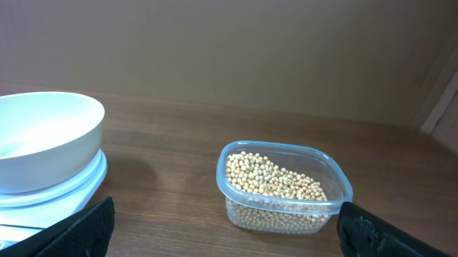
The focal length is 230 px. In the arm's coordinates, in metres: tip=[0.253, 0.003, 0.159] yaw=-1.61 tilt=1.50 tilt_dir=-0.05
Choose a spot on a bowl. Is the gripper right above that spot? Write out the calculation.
Bowl: at (51, 121)
Going straight down, the gripper lands: below the image
Offset right in the image: about -0.252 m
Offset up in the image: about 0.237 m
Image right, in the arm's axes = (cos(yaw), sin(yaw)) = (cos(-1.61), sin(-1.61)) = (-0.039, -0.999)
Image up, in the arm's axes = (-sin(yaw), cos(yaw)) = (0.999, -0.039)
Move = offset right * image right + offset up * image up = -0.252 * (-0.039, -0.999) + 0.237 * (0.999, -0.039) = (0.247, 0.243) m
Target = tip + move = (0.253, 0.003) + (0.247, 0.243) = (0.500, 0.246) m
Distance to move = sqrt(0.247^2 + 0.243^2) = 0.346 m
Lined up (within 0.02 m)? 0.346 >= 0.02, so no
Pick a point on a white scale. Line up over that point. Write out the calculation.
White scale: at (36, 209)
Going straight down, the gripper lands: below the image
Offset right in the image: about -0.199 m
Offset up in the image: about 0.114 m
Image right, in the arm's axes = (cos(yaw), sin(yaw)) = (cos(-1.61), sin(-1.61)) = (-0.039, -0.999)
Image up, in the arm's axes = (-sin(yaw), cos(yaw)) = (0.999, -0.039)
Move = offset right * image right + offset up * image up = -0.199 * (-0.039, -0.999) + 0.114 * (0.999, -0.039) = (0.122, 0.194) m
Target = tip + move = (0.253, 0.003) + (0.122, 0.194) = (0.375, 0.197) m
Distance to move = sqrt(0.122^2 + 0.194^2) = 0.229 m
Lined up before the move (within 0.02 m)? 0.229 >= 0.02, so no
